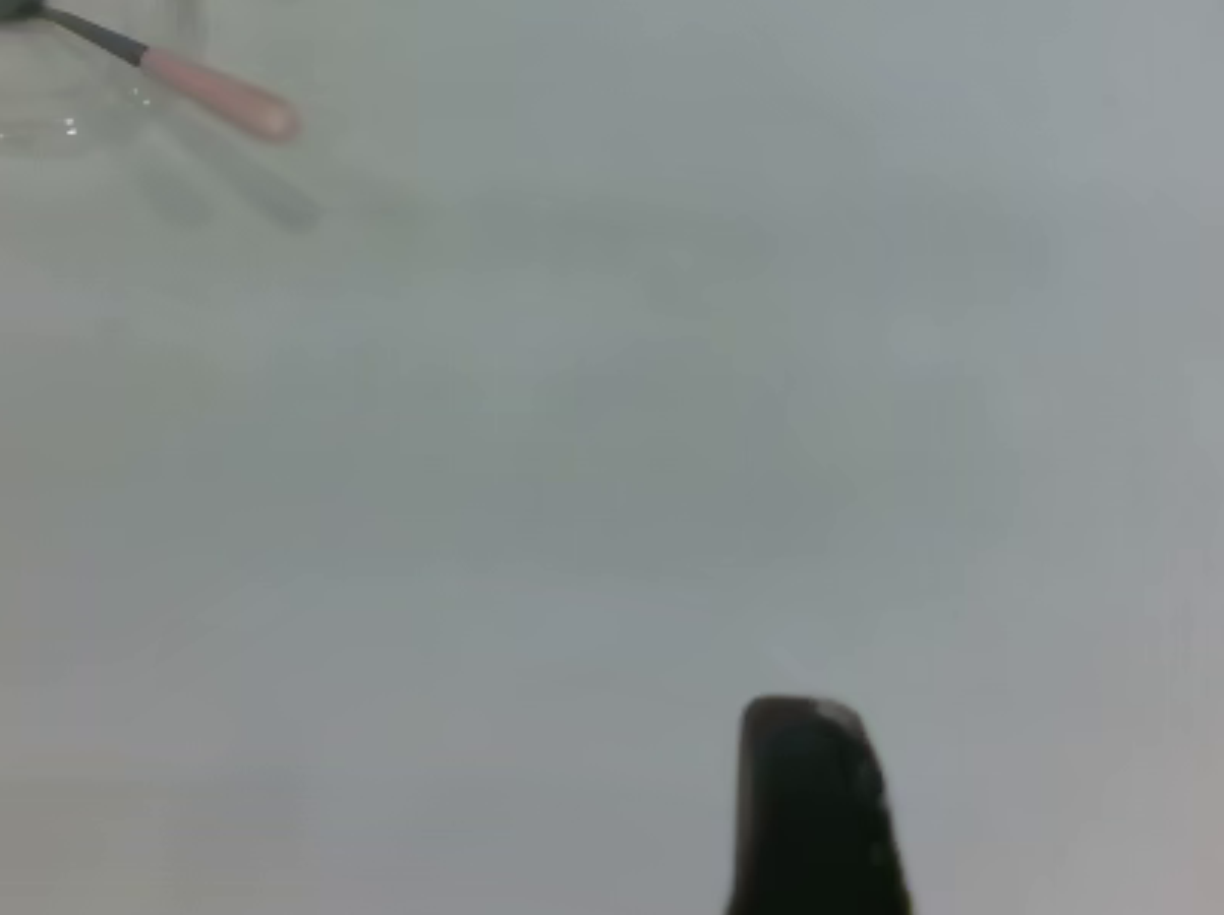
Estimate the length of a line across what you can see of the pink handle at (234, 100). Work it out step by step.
Physical size ~ 5.1 cm
Opposite edges: (144, 55), (294, 130)
Size in pixels = sqrt((294 - 144)**2 + (130 - 55)**2) = 168 px
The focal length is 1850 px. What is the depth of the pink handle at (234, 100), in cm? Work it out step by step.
Depth = focal length * physical size / size in pixels = 1850 * 5.1 / 168 = 56.2 cm
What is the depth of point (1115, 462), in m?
0.50
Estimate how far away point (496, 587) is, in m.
0.47
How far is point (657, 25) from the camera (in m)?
0.56
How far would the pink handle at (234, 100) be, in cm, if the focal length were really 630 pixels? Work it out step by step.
Depth = focal length * physical size / size in pixels = 630 * 5.1 / 168 = 19.1 cm
